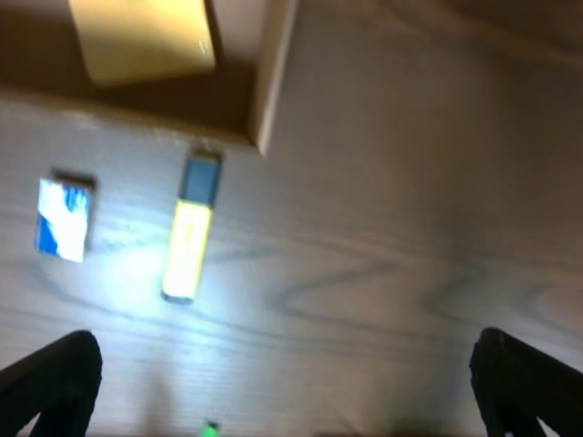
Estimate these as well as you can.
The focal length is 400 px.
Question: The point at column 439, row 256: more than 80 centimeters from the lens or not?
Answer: no

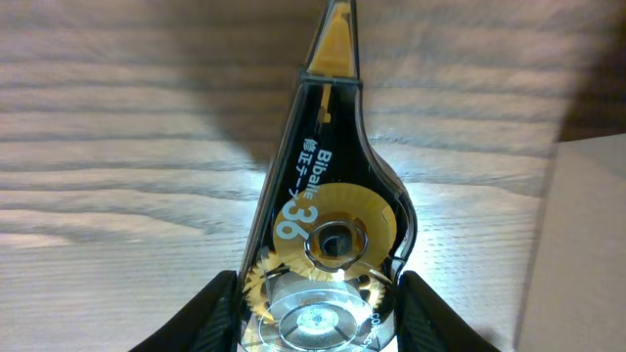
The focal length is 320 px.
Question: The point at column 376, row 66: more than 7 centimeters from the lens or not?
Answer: yes

